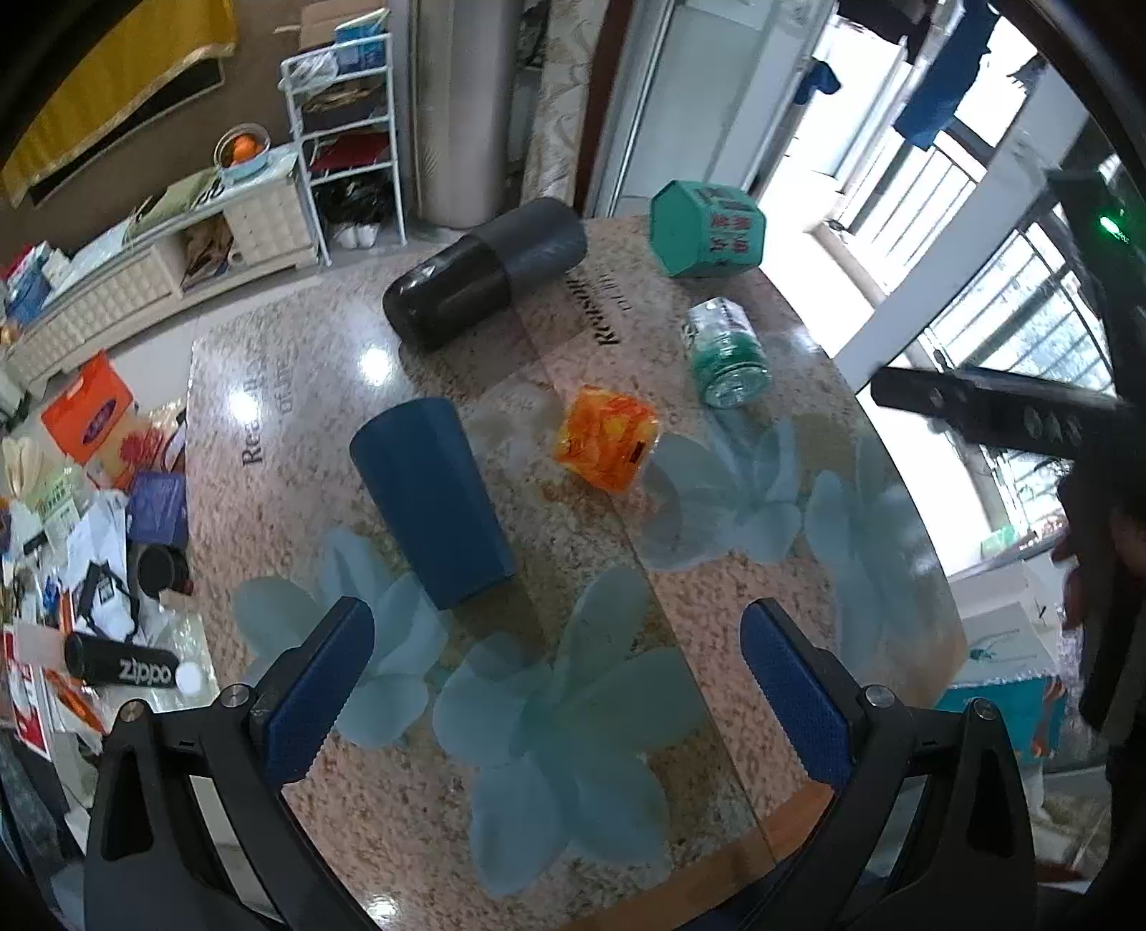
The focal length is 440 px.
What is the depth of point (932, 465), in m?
1.389
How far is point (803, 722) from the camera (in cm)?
7.3
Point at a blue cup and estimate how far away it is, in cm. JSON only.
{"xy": [434, 502], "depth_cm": 23.1}
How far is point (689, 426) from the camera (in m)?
0.348
